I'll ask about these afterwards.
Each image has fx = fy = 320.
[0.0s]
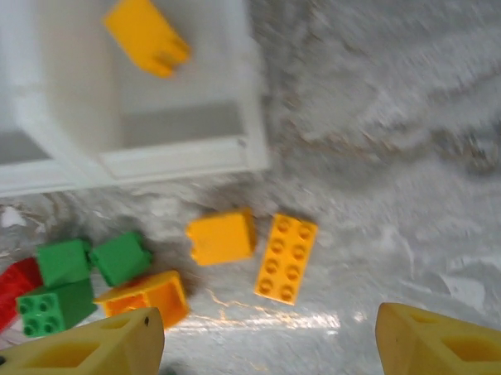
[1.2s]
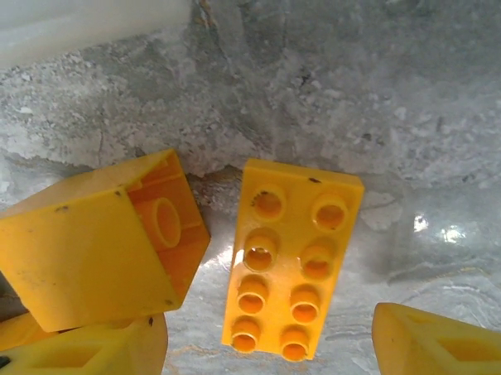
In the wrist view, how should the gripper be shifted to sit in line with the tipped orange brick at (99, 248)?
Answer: Left by 3.7 centimetres and up by 3.2 centimetres.
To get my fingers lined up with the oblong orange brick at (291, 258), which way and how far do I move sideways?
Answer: Right by 0.6 centimetres.
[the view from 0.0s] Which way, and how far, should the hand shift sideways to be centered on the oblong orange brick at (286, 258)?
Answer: Right by 1.4 centimetres.
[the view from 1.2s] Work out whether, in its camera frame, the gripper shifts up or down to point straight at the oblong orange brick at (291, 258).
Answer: Up.
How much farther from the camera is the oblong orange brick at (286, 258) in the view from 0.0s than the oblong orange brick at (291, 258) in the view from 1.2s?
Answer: 14.5 centimetres.
